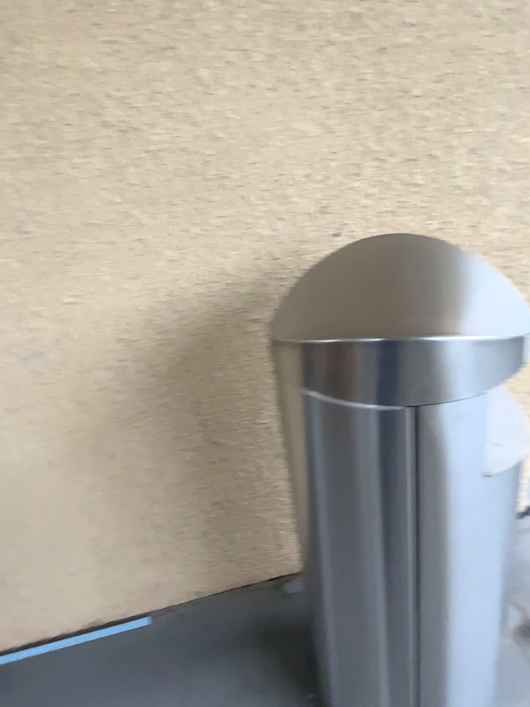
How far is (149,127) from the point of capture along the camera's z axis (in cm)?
110

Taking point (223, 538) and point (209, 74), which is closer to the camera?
point (209, 74)

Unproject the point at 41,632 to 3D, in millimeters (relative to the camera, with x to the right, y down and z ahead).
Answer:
(-619, 798, 1632)

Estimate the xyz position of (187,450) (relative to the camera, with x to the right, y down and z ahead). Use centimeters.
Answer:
(-19, 26, 146)

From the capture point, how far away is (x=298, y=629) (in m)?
1.56

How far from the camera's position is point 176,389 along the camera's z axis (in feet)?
4.51

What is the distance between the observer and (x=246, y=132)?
44.8 inches

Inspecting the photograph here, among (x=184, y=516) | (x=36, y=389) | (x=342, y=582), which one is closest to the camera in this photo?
(x=342, y=582)

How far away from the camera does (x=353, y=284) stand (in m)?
0.88

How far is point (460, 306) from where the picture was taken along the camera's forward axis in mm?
798

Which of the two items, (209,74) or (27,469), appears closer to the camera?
(209,74)

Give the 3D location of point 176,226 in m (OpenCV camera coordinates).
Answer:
(-0.18, -0.24, 1.20)

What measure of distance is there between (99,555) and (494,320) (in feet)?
4.01

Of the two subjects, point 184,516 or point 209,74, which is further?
point 184,516

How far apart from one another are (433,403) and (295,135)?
2.13 feet

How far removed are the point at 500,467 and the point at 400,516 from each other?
0.17 metres

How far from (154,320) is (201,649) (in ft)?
2.93

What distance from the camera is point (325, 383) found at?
80 centimetres

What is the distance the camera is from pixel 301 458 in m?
1.27

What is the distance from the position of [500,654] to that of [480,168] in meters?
1.07

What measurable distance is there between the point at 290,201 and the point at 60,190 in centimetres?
45

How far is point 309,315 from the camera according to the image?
84cm

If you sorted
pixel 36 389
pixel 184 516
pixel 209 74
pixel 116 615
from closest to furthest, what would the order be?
pixel 209 74 < pixel 36 389 < pixel 184 516 < pixel 116 615
